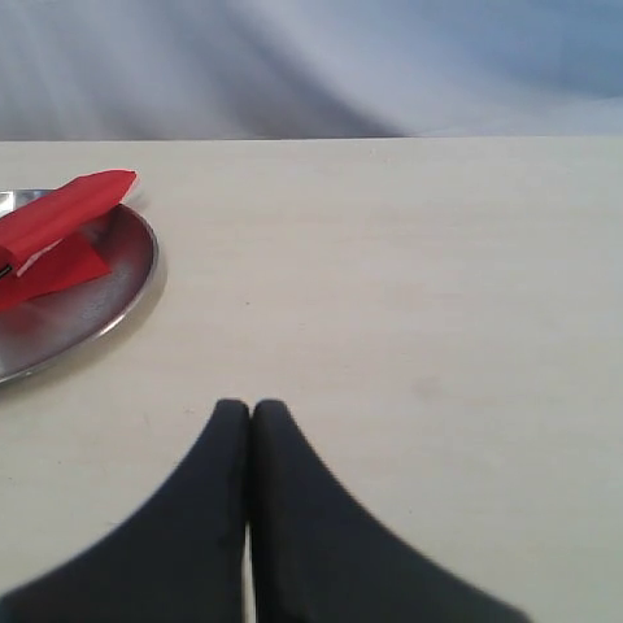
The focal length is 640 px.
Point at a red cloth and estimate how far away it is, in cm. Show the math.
Location: (36, 239)
Opposite edges: (9, 214), (37, 295)
Apparent size = √((37 − 9)² + (295 − 214)²) = 86 px
Physical size ≈ 6.8 cm
Depth = focal length × physical size ÷ apparent size = 640 × 6.8 ÷ 86 = 50.6 cm
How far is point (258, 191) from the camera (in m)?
0.600
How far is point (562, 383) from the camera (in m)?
0.371
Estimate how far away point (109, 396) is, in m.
0.385
